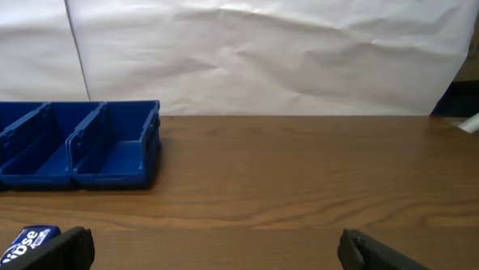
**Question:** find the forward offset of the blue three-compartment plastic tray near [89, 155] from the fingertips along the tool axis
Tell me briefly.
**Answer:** The blue three-compartment plastic tray is 26.4 cm ahead.

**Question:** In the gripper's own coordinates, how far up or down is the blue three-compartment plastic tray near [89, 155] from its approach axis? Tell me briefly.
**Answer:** Move 12.1 cm down.

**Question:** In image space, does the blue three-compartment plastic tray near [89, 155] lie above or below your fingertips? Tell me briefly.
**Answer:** In the picture, the blue three-compartment plastic tray near [89, 155] is above the fingertips.

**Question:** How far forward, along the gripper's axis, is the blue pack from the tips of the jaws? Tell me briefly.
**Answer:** Around 12.5 cm to go.

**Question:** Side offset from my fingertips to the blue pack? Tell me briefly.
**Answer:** I'd say 19.6 cm to the left.

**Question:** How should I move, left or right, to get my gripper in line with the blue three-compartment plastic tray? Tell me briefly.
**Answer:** It's left for the blue three-compartment plastic tray.

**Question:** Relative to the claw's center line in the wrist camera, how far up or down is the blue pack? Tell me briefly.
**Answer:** 13.8 cm down.

